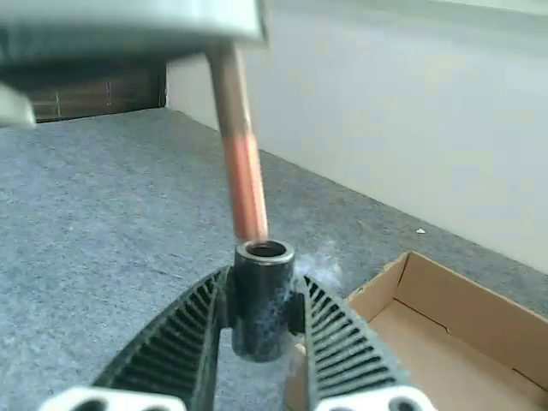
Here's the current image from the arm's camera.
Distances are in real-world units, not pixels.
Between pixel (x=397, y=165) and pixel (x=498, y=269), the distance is 6 inches.
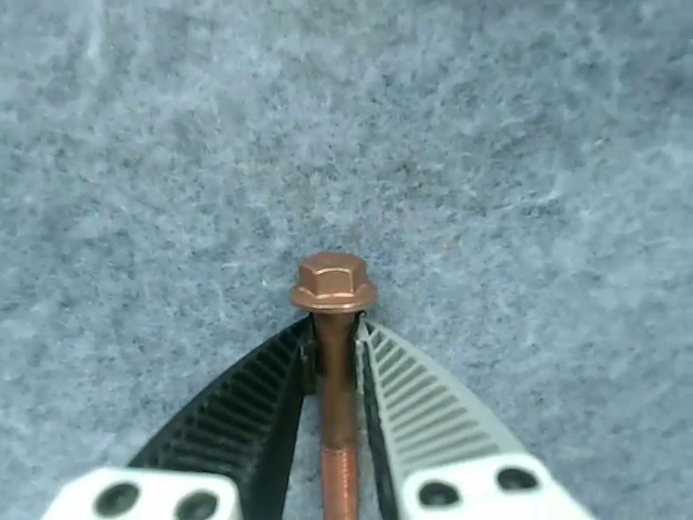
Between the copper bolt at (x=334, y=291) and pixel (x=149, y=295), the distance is 2 inches.
